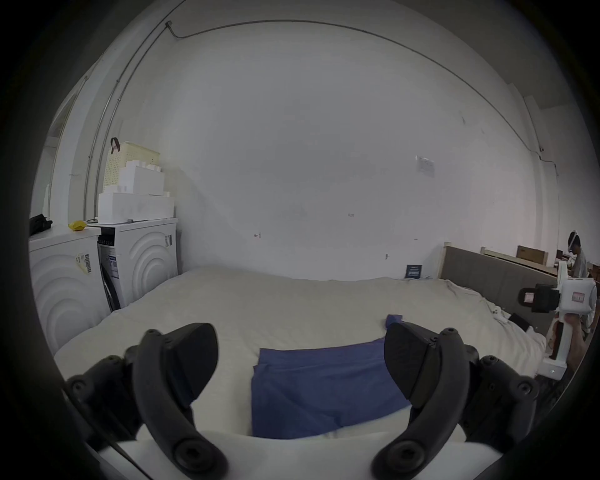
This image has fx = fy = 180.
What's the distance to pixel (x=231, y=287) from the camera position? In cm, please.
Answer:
88.9 centimeters
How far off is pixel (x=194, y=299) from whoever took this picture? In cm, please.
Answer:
69.3 centimeters
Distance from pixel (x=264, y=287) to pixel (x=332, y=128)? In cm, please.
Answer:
119.0 centimeters
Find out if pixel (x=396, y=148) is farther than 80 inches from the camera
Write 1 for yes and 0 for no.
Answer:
0
